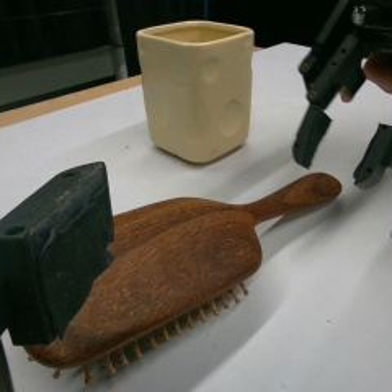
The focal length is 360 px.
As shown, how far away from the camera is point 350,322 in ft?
0.636

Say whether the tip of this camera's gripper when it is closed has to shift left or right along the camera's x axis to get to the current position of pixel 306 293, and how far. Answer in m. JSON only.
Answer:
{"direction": "right", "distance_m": 0.048}

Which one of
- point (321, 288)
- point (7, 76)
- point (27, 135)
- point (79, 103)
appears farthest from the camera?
point (7, 76)

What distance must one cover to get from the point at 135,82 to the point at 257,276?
0.467 meters

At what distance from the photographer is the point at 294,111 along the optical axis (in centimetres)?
43.7

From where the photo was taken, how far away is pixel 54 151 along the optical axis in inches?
14.63

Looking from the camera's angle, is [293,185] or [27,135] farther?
[27,135]

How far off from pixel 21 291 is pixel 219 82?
25.4 cm

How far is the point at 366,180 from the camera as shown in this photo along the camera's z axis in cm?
20.7

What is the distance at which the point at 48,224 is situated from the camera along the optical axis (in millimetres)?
74

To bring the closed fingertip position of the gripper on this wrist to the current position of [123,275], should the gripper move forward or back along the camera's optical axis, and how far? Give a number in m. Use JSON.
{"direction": "forward", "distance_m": 0.063}

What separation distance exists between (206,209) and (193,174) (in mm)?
110

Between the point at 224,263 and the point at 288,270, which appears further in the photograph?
the point at 288,270

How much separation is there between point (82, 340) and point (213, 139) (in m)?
0.207

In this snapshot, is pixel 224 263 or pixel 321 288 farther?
pixel 321 288

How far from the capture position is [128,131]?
404 mm

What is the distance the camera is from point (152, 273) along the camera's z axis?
6.91 inches

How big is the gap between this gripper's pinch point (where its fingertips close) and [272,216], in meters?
0.137

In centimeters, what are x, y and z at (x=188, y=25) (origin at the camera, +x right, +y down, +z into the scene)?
(-0.6, -16.4, 34.2)

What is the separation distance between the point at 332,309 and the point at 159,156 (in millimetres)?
220

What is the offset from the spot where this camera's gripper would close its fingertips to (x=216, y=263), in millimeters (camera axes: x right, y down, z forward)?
(-9, 33, 75)

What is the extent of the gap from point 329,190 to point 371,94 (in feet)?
0.952

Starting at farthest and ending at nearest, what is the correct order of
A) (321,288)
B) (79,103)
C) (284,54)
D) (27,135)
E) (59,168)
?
(284,54) > (79,103) > (27,135) > (59,168) > (321,288)

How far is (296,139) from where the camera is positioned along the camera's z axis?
24.2 centimetres

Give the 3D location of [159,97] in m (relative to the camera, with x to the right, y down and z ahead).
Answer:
(-0.032, -0.087, 0.317)

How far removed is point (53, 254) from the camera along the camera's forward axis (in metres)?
0.074

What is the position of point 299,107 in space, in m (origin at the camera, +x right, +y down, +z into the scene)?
(0.134, -0.115, 0.446)
